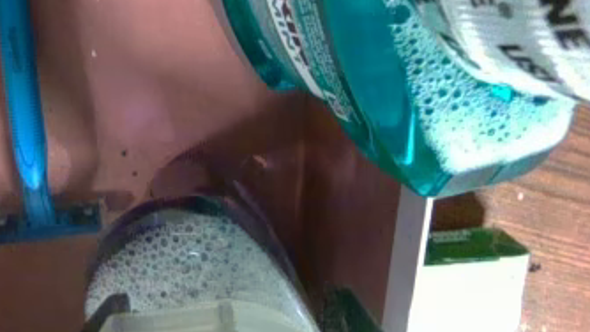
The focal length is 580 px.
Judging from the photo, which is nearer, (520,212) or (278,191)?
(278,191)

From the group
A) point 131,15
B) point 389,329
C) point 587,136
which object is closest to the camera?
point 389,329

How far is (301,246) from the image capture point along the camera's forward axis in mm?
235

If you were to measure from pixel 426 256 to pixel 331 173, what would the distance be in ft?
0.187

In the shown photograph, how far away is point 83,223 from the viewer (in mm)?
199

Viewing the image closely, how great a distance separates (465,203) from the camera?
25.7 centimetres

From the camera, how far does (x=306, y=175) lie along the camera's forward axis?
22.6 centimetres

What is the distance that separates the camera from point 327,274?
0.673ft

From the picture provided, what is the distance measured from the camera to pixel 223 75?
208mm

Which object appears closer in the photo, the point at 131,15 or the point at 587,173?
the point at 131,15

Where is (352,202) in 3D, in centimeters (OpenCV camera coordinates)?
(1.7, 1.1, 18.3)

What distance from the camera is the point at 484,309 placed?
236mm

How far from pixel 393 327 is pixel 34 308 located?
14.0cm

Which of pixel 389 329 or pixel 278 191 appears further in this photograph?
pixel 278 191

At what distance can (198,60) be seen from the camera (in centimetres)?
20.3

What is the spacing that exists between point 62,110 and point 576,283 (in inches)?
9.45

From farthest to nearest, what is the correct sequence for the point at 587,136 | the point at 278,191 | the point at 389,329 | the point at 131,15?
the point at 587,136 > the point at 278,191 > the point at 131,15 > the point at 389,329

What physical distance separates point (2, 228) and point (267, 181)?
100 mm

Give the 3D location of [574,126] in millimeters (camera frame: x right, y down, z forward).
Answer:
(116, -18, 261)

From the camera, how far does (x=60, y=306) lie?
0.717 feet

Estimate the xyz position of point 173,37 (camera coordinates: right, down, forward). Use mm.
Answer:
(-43, -46, 198)

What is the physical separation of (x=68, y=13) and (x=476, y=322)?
0.190 meters
